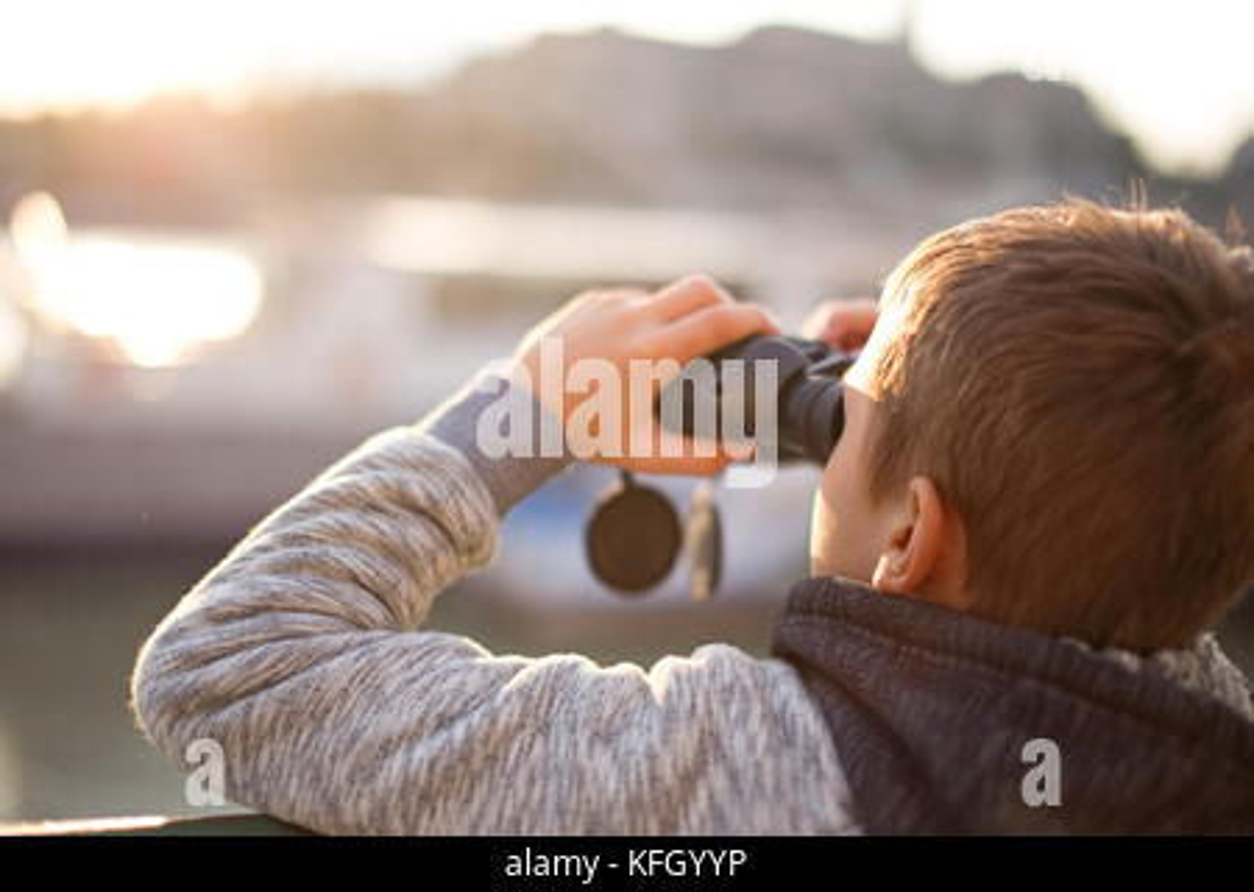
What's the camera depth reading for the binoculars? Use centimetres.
102.1 centimeters

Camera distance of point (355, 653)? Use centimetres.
88.3 centimeters

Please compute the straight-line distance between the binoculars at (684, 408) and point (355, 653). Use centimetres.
21.9 centimeters

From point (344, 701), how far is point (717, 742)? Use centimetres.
15.0 centimeters

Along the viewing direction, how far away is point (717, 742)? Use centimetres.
84.8 centimeters

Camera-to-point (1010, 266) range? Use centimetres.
87.3 centimeters

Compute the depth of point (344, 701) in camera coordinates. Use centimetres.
87.1 centimeters

